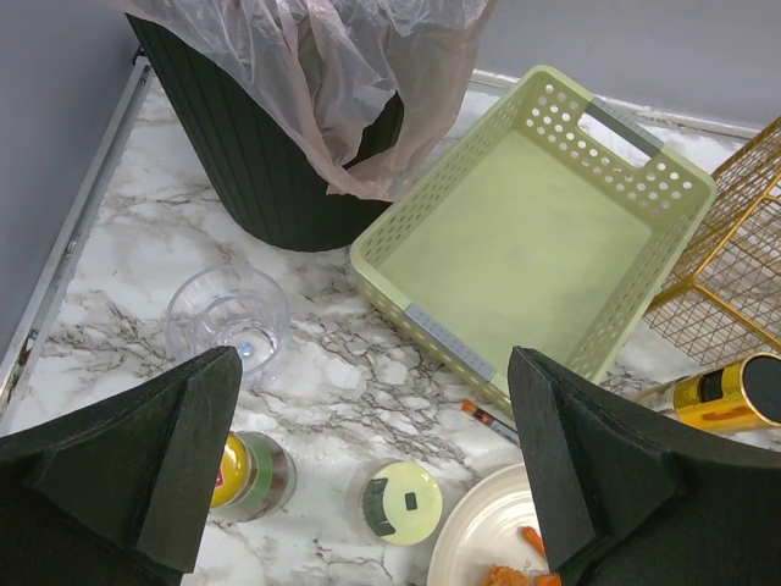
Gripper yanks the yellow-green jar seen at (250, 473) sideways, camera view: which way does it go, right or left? right
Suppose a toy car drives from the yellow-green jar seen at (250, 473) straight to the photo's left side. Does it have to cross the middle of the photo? no
